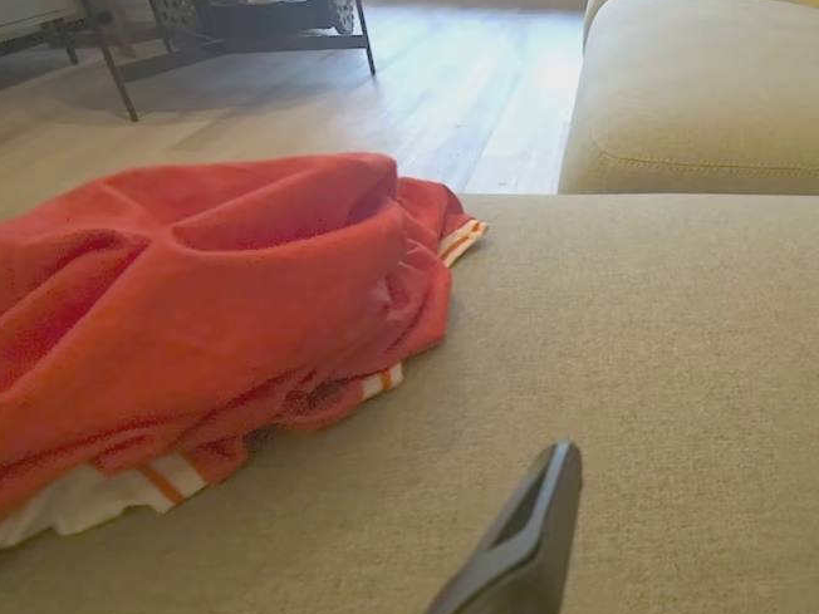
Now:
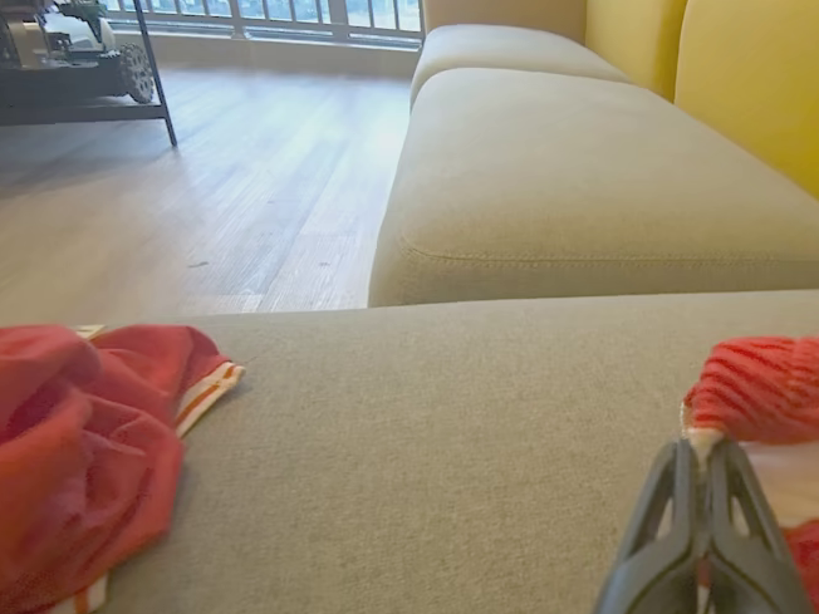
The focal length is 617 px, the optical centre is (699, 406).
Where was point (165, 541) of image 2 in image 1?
[441, 345]
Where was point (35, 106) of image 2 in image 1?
[259, 37]
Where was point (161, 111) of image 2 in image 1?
[363, 41]
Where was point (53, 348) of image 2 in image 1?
[378, 159]
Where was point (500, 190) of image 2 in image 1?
[683, 99]
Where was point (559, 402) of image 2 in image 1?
[760, 271]
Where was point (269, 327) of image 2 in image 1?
[498, 199]
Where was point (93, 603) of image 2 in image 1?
[394, 381]
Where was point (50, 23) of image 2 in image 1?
out of view
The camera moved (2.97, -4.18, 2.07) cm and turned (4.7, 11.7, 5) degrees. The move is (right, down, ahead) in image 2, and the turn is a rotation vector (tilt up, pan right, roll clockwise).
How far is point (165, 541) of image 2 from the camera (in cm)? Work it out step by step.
In image 1: (441, 345)
Lens distortion: too large to triangulate
Depth by eye ≈ 21.1 cm
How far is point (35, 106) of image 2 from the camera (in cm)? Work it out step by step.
In image 1: (259, 37)
Lens distortion: too large to triangulate
Depth by eye ≈ 183.2 cm
